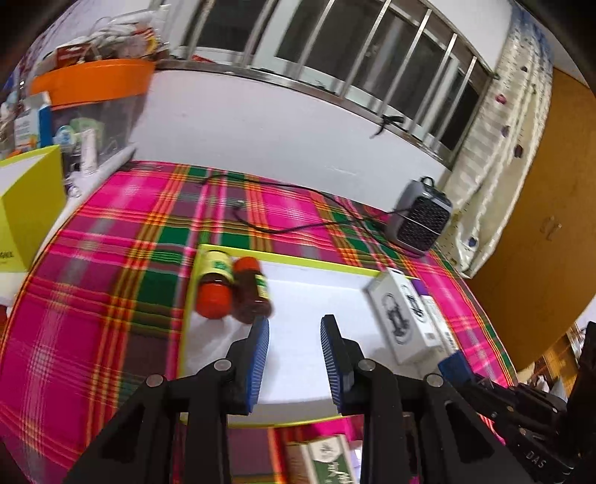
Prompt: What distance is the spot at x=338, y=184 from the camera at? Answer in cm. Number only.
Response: 68.4

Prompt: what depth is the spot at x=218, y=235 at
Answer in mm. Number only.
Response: 266

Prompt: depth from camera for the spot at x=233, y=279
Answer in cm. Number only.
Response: 19.2

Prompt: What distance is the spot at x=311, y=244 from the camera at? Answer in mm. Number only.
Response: 317

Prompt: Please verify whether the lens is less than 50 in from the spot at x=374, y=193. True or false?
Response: true

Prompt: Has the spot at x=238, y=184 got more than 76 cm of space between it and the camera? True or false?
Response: false

